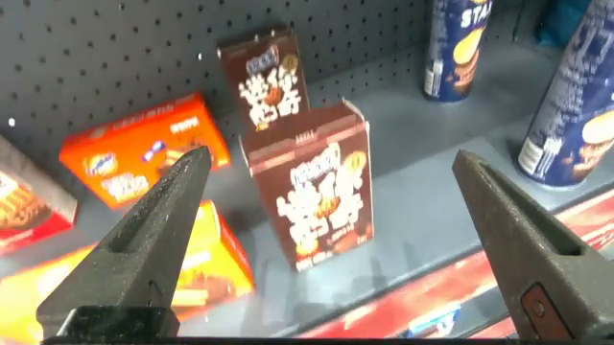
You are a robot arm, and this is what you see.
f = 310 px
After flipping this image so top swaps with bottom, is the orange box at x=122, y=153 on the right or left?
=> left
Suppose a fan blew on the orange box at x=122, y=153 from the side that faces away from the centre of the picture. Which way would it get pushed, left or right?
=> right
